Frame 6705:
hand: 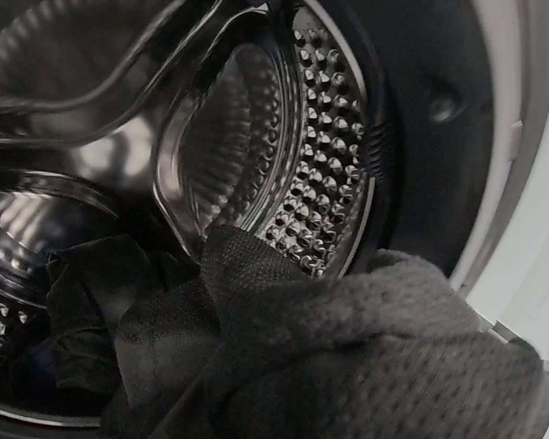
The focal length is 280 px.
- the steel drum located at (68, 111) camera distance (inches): 8.3
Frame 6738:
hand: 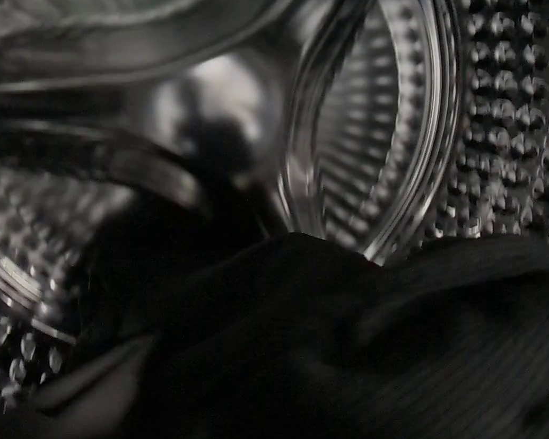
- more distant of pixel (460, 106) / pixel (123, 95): pixel (460, 106)
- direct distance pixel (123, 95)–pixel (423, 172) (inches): 11.9
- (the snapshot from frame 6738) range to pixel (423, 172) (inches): 11.5
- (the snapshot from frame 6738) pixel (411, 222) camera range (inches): 12.1
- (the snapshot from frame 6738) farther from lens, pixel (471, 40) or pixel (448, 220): pixel (448, 220)
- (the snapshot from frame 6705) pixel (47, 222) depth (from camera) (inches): 10.2
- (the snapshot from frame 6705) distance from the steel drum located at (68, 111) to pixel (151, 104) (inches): 3.4
